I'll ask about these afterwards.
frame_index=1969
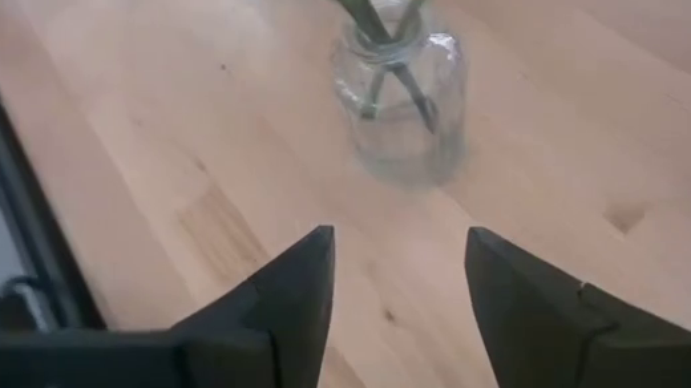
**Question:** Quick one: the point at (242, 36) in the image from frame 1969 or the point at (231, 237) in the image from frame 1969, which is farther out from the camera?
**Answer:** the point at (242, 36) in the image from frame 1969

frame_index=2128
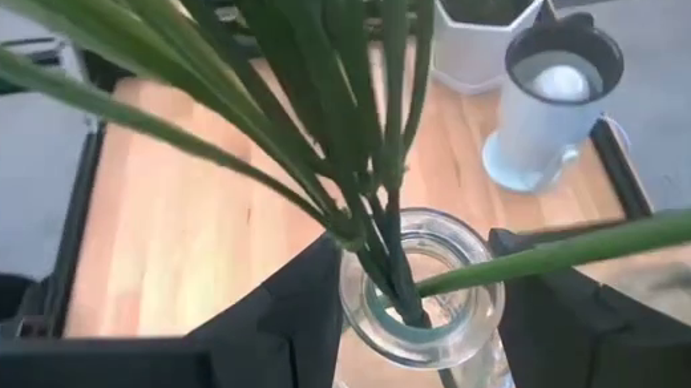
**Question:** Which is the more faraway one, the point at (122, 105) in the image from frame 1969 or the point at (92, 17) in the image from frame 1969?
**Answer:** the point at (92, 17) in the image from frame 1969

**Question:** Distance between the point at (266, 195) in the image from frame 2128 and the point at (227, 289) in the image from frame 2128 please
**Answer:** 13.4 cm

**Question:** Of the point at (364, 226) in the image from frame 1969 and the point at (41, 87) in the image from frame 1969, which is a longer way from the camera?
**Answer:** the point at (41, 87) in the image from frame 1969

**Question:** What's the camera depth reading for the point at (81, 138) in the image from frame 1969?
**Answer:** 30.5 cm

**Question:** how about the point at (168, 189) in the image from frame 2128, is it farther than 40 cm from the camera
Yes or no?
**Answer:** yes

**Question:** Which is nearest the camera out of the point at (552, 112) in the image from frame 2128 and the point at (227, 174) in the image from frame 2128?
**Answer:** the point at (552, 112) in the image from frame 2128

